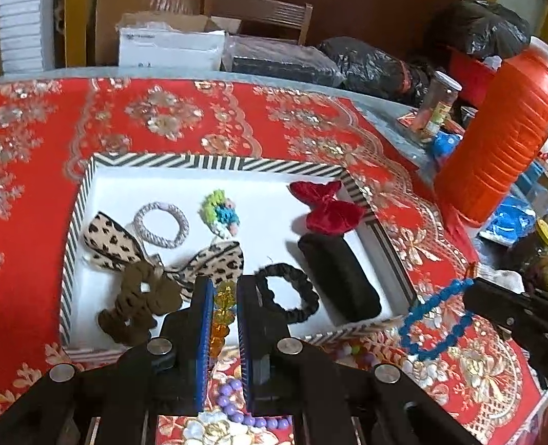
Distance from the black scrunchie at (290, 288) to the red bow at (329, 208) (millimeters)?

120 millimeters

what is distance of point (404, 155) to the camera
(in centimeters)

57.8 centimeters

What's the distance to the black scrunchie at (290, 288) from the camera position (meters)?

0.312 meters

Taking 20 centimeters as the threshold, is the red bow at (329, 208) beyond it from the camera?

yes

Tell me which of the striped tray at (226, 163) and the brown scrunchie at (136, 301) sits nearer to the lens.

the brown scrunchie

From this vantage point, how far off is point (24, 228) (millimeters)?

255 millimeters

